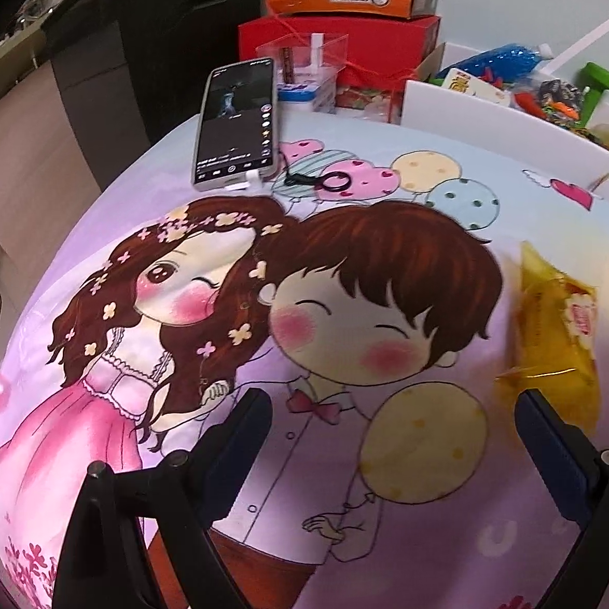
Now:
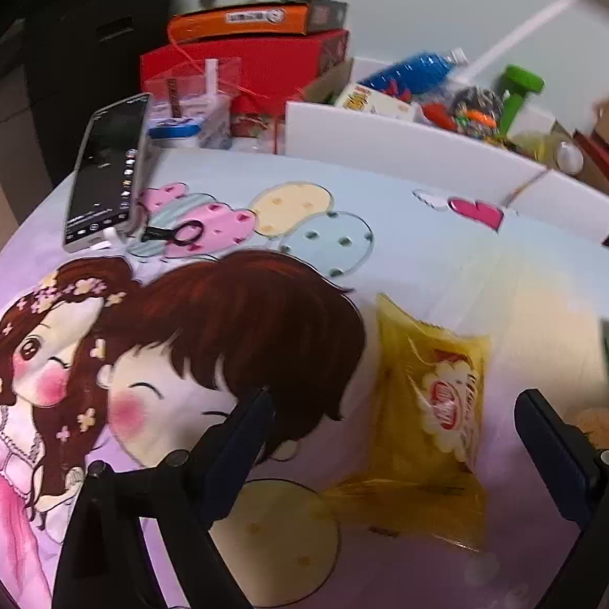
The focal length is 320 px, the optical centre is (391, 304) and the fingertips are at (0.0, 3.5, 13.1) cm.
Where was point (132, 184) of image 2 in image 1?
[271, 134]
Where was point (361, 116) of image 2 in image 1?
[470, 99]
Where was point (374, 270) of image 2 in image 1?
[502, 228]
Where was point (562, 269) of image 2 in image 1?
out of view
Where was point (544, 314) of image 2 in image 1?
out of view
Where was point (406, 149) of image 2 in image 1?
[509, 131]
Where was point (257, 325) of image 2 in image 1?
[416, 260]
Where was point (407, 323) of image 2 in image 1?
[542, 265]
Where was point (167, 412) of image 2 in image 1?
[337, 325]
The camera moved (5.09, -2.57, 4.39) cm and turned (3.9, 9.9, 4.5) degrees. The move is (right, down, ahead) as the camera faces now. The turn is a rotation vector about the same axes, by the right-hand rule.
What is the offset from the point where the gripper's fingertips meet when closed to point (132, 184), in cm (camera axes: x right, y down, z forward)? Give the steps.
Same point in image 1: (271, 134)
Lens distortion: too large to triangulate
Depth by eye ≈ 17.4 cm
Right of the camera ≈ -20.1 cm
Down from the camera ≈ -9.4 cm
Offset = (right, down, depth) - fingertips = (-20.1, -9.4, 17.4) - (0.0, 3.5, 13.1) = (-20.1, -12.9, 4.3) cm
If I closed now, would that point be between the fingertips? no
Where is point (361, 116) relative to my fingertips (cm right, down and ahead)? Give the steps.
Same point in image 1: (470, 99)
Lens distortion: too large to triangulate
Depth by eye ≈ 26.8 cm
Right of the camera ≈ -2.8 cm
Down from the camera ≈ -18.1 cm
Offset = (right, down, depth) - fingertips = (-2.8, -18.1, 26.8) - (0.0, 3.5, 13.1) = (-2.8, -21.6, 13.7) cm
If I closed now, would that point be between the fingertips? no
